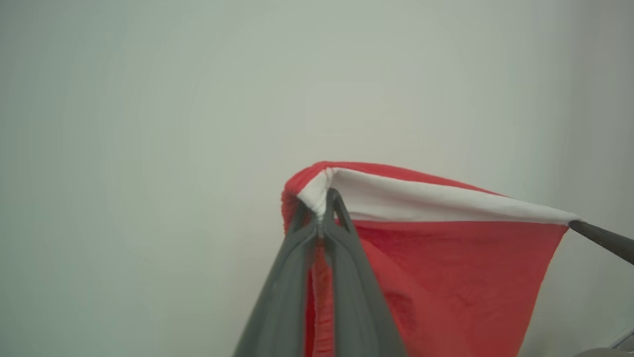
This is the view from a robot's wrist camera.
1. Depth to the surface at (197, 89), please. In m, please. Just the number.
0.212
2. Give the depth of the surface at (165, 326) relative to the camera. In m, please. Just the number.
0.229
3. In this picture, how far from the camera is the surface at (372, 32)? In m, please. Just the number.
0.335
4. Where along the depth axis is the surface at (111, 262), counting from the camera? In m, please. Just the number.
0.207
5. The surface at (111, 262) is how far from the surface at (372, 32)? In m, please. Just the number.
0.413
